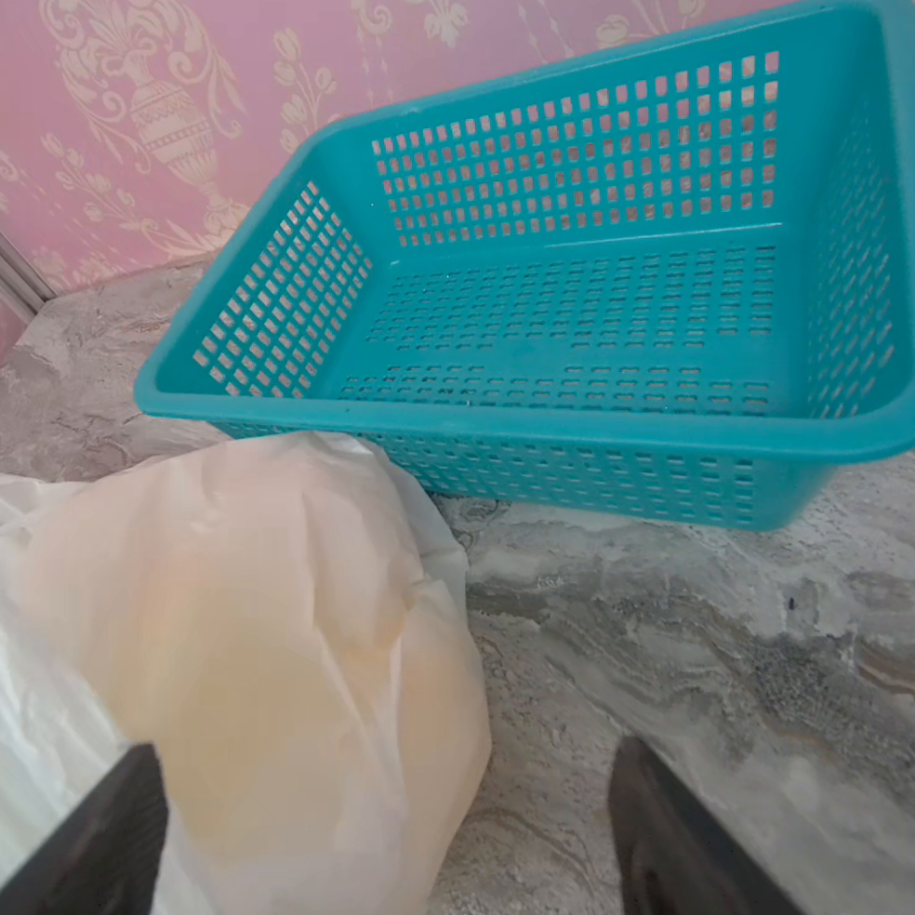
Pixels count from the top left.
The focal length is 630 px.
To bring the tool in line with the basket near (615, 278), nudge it right.
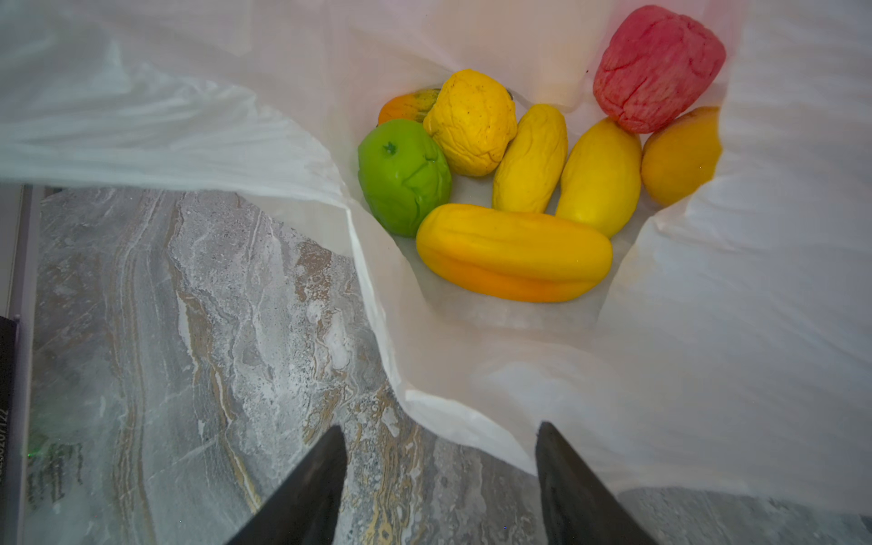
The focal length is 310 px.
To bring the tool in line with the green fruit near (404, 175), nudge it left.
